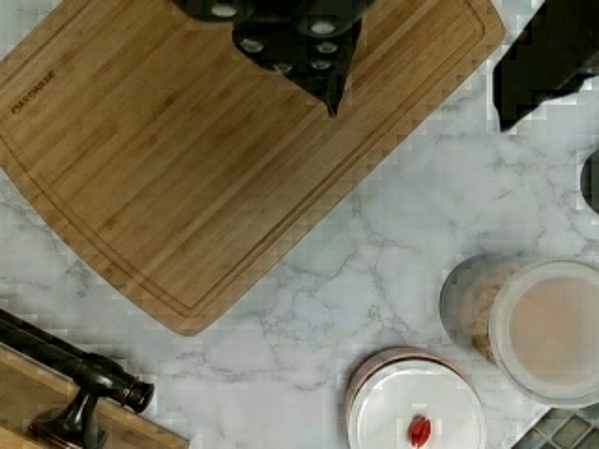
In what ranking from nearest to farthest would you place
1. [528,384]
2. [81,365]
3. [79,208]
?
[528,384]
[81,365]
[79,208]

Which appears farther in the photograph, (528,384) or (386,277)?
(386,277)

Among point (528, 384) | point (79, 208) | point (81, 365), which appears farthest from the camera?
point (79, 208)

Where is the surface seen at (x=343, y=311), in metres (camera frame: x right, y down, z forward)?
(0.040, 0.080, 0.529)

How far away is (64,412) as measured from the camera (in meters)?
0.436

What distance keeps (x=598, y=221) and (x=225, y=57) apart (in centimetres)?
37.9

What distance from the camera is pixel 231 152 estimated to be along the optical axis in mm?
513

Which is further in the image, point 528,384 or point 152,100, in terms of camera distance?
point 152,100

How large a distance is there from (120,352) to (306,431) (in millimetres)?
182

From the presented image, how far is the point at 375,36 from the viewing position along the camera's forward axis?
1.695 ft

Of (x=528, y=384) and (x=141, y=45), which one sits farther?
(x=141, y=45)

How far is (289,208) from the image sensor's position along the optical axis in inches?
20.26

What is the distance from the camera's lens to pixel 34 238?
0.526 m

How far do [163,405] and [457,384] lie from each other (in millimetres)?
259

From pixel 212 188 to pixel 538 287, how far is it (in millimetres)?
278

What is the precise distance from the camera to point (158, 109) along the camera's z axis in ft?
1.678

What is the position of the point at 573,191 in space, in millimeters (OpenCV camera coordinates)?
(259, -31, 544)

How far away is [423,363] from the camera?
1.563ft

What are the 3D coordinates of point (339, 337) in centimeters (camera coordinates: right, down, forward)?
(3.7, 10.4, 52.9)

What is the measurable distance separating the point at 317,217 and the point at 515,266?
0.569ft

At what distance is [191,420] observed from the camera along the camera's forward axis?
1.729 feet

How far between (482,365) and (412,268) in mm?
110

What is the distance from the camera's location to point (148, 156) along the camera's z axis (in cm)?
51.1
